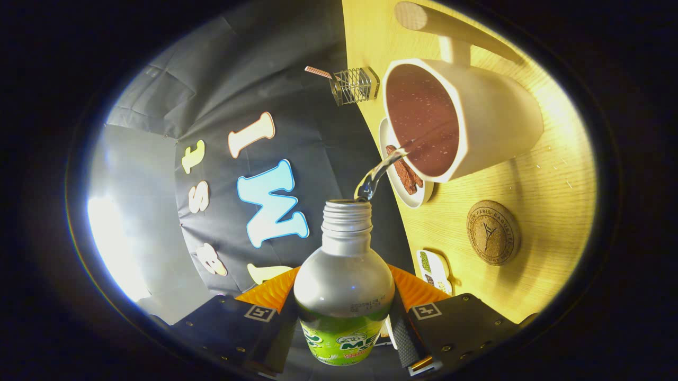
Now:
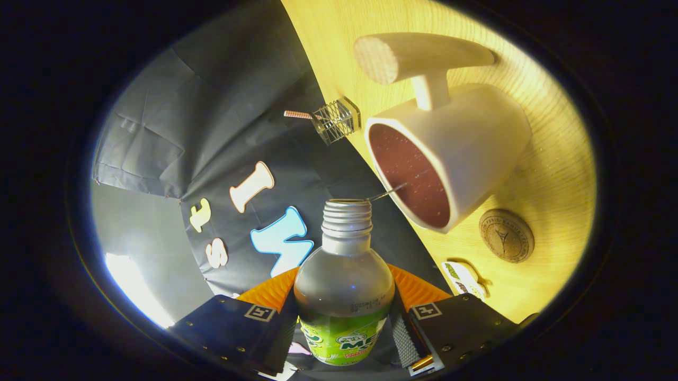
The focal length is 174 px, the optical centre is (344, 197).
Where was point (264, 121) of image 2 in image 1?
[282, 78]
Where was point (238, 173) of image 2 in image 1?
[241, 120]
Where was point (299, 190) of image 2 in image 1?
[297, 146]
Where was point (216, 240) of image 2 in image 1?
[201, 183]
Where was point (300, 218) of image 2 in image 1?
[290, 173]
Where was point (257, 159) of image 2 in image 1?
[264, 109]
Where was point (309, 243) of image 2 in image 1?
[293, 200]
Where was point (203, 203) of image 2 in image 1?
[199, 145]
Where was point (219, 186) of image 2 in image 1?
[219, 129]
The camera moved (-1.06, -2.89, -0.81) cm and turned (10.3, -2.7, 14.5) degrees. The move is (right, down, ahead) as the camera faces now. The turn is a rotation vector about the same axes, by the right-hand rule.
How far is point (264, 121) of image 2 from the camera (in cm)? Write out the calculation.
In image 1: (282, 78)
Lens distortion: too large to triangulate
Estimated depth ≈ 74.5 cm
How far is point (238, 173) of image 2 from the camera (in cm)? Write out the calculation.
In image 1: (241, 120)
Lens distortion: too large to triangulate
Estimated depth ≈ 76.1 cm
